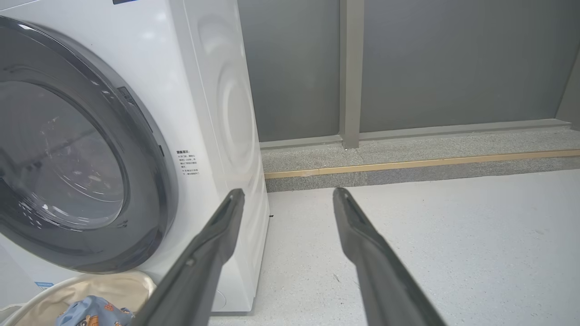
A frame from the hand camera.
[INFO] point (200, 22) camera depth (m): 0.394
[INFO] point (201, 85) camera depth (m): 0.388
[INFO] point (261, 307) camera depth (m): 0.615
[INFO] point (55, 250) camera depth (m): 0.472
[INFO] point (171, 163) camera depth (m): 0.394
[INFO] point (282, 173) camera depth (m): 1.123
